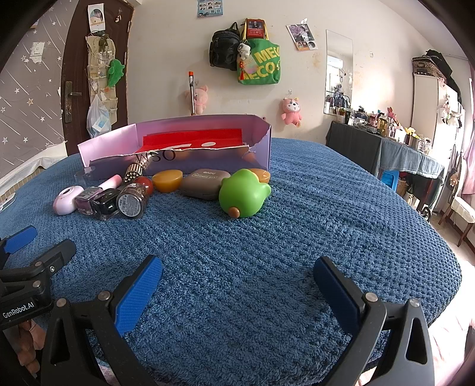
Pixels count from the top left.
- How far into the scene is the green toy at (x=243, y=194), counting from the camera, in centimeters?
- 14.8 centimeters.
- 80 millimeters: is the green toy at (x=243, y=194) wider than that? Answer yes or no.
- No.
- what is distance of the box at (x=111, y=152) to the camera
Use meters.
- 0.303 meters.
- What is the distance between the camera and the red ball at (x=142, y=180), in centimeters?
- 17.6 centimeters.
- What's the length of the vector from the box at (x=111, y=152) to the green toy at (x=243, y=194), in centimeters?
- 32.8 centimeters.
